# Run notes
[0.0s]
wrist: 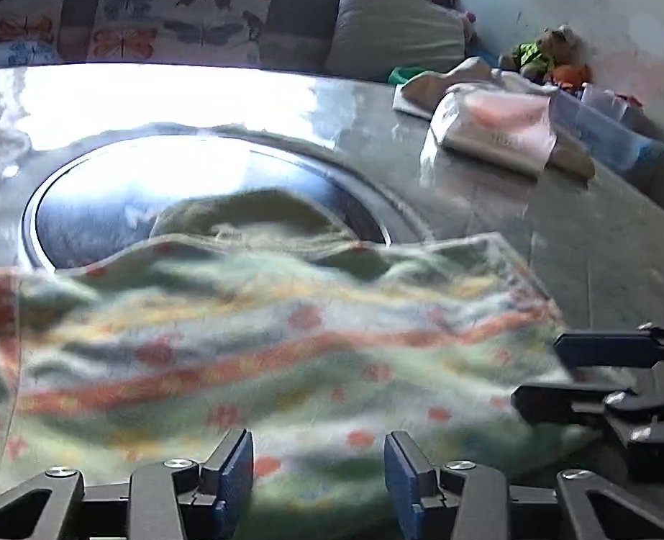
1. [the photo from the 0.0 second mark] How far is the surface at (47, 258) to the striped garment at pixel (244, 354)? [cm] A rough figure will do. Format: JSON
{"result_cm": 13}
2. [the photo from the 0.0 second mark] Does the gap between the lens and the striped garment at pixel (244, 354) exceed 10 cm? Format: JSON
{"result": true}
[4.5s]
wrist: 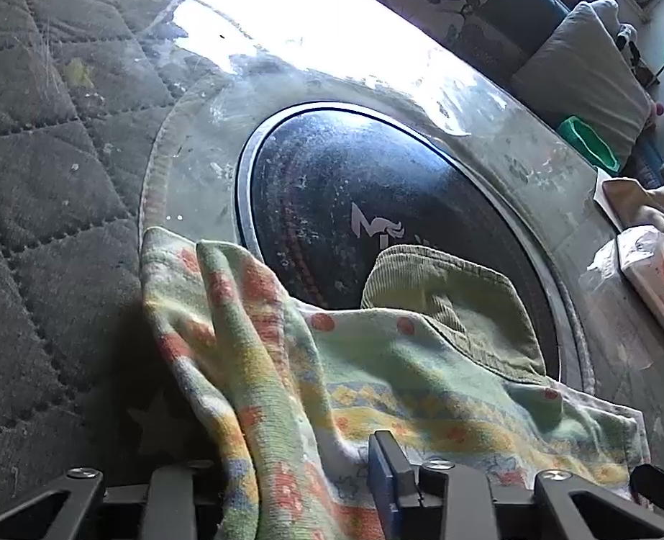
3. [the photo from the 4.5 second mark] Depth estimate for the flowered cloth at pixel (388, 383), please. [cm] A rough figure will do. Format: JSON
{"result_cm": 19}
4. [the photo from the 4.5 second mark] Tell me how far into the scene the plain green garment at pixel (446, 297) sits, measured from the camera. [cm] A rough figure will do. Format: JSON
{"result_cm": 26}
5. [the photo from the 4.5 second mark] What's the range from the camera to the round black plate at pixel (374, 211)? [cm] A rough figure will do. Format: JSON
{"result_cm": 29}
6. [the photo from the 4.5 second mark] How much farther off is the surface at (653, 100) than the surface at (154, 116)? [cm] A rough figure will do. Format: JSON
{"result_cm": 195}
